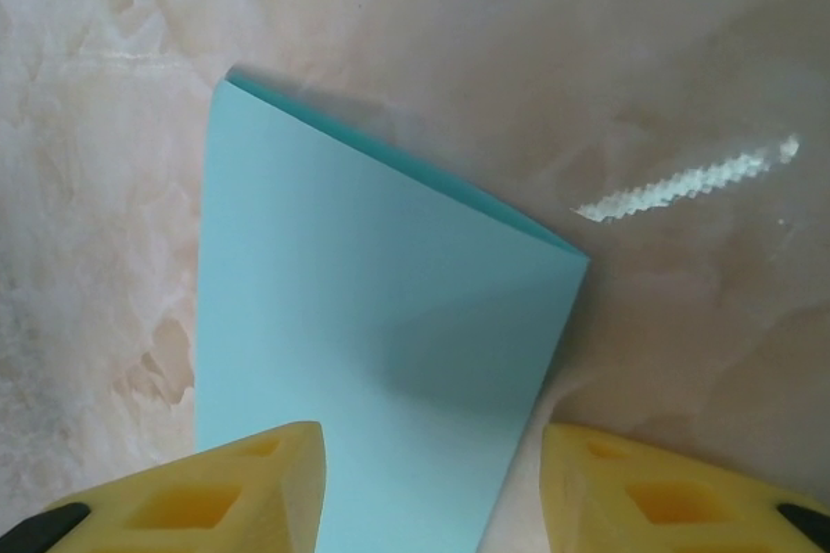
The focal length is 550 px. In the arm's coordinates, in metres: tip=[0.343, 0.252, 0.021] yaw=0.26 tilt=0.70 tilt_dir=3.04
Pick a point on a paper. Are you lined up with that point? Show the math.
Paper: pixel (380, 301)
Going straight down, the gripper lands at: (473, 418)
Offset right in the picture ≈ -0.022 m
Offset up in the picture ≈ 0.019 m
Picture right, in the arm's axes = (cos(yaw), sin(yaw)) = (cos(0.26), sin(0.26)) = (0.966, 0.257)
Picture up, in the arm's axes = (-sin(yaw), cos(yaw)) = (-0.257, 0.966)
Move = offset right * picture right + offset up * picture up = -0.022 * (0.966, 0.257) + 0.019 * (-0.257, 0.966) = (-0.026, 0.013) m
Goal = tip + move = (0.343, 0.252) + (-0.026, 0.013) = (0.317, 0.265) m
Distance to move = sqrt((-0.026)^2 + 0.013^2) = 0.029 m
Lined up (within 0.02 m)? 0.029 >= 0.02, so no
